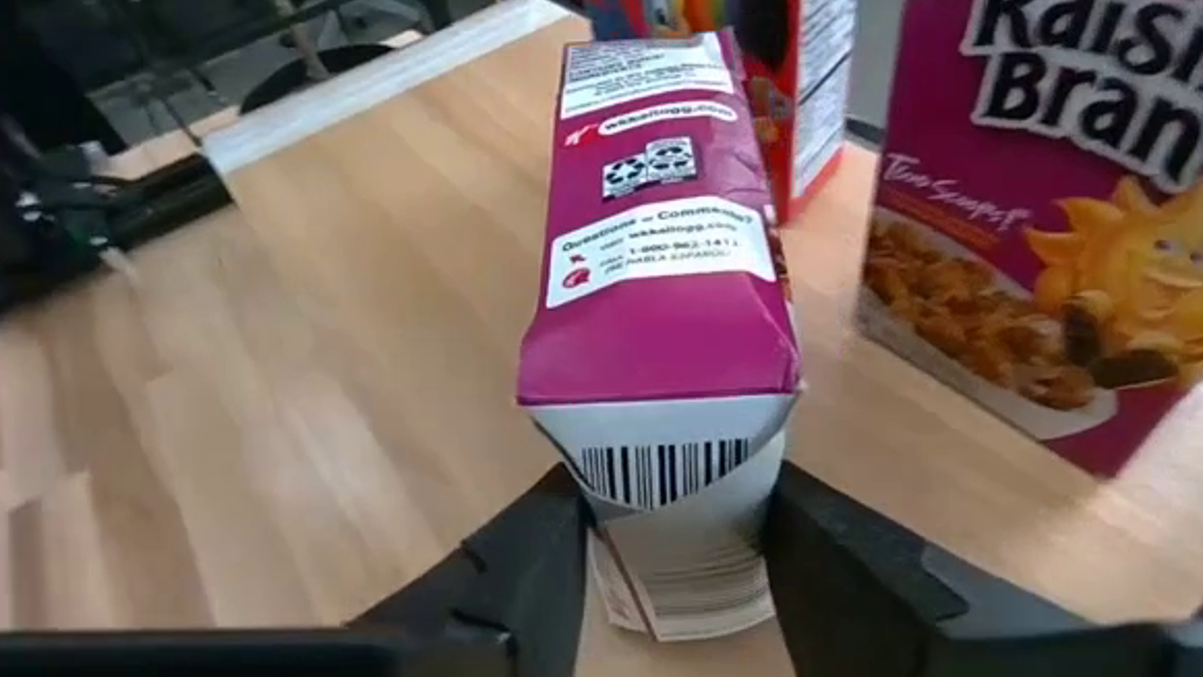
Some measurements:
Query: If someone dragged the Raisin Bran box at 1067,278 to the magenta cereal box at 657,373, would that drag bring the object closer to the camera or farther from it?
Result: Closer.
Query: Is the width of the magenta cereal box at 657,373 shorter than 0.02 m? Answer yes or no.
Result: No.
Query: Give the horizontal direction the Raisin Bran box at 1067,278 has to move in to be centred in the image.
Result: Left.
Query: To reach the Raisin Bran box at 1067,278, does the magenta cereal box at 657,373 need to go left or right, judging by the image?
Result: Right.
